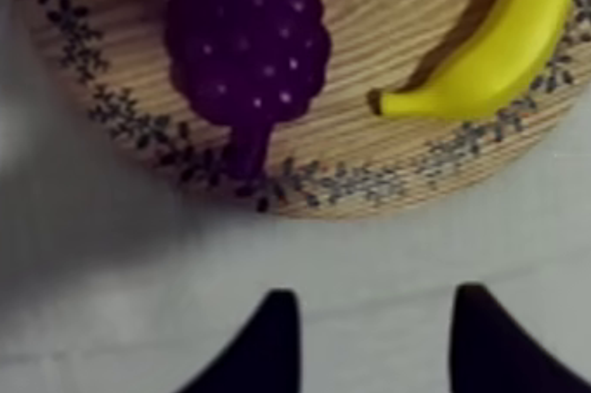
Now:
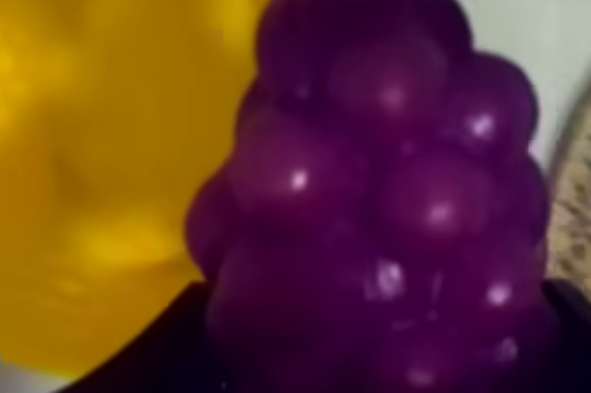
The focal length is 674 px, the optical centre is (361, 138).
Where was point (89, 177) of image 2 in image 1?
out of view
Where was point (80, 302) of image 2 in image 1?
out of view
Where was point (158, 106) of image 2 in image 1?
out of view
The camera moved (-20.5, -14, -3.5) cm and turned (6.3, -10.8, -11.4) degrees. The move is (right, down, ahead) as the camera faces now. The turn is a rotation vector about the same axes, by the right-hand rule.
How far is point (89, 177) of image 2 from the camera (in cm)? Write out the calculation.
Same point in image 1: out of view, so can't triangulate
Estimated depth ≈ 34.7 cm
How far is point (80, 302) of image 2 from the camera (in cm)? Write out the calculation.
Same point in image 1: out of view, so can't triangulate
Estimated depth ≈ 29.5 cm
